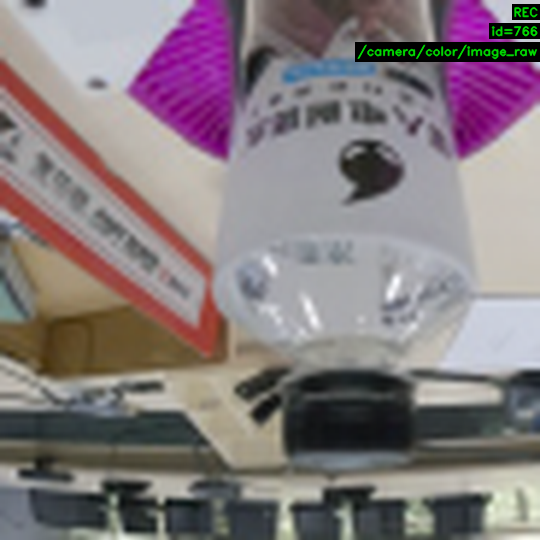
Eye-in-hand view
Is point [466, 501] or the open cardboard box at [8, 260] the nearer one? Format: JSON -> {"value": "open cardboard box at [8, 260]"}
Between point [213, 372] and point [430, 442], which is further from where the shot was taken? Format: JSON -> {"value": "point [430, 442]"}
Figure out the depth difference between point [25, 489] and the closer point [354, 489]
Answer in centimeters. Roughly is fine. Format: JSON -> {"value_cm": 194}
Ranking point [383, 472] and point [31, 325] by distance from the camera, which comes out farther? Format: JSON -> {"value": "point [383, 472]"}
